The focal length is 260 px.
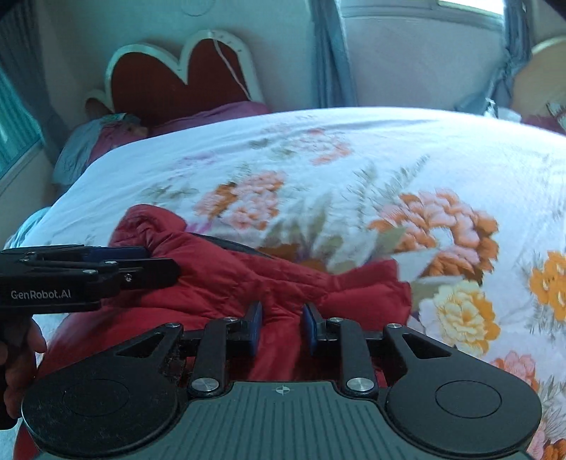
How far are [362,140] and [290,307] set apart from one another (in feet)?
0.905

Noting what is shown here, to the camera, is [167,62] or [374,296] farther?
[167,62]

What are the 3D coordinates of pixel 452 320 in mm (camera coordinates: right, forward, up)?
(131, 169, -58)

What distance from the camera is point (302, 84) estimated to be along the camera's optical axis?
1181 millimetres

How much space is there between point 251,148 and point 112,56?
1679mm

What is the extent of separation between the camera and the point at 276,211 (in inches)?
10.69

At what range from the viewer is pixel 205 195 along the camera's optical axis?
320 millimetres

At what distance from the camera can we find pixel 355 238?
9.10 inches

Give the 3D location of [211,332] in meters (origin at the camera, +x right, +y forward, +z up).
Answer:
(-0.025, 0.086, -0.030)

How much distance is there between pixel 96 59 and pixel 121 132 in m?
0.680

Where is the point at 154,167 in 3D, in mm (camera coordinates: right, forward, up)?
(-230, 414, 139)

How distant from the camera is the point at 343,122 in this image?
0.380 metres

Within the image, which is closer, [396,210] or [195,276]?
[195,276]

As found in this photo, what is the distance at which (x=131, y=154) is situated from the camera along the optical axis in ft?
1.666

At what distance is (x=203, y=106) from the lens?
1320 mm

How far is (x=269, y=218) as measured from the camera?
26.6 centimetres

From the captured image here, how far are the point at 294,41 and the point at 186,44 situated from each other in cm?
58.6

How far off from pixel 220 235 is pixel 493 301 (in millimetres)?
264

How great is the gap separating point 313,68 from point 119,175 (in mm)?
1015

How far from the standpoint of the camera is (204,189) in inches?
13.04

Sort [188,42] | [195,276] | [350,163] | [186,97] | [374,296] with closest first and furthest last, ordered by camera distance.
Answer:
[374,296] → [195,276] → [350,163] → [188,42] → [186,97]

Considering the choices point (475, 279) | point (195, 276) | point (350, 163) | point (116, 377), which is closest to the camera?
point (116, 377)

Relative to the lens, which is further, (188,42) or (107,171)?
(188,42)
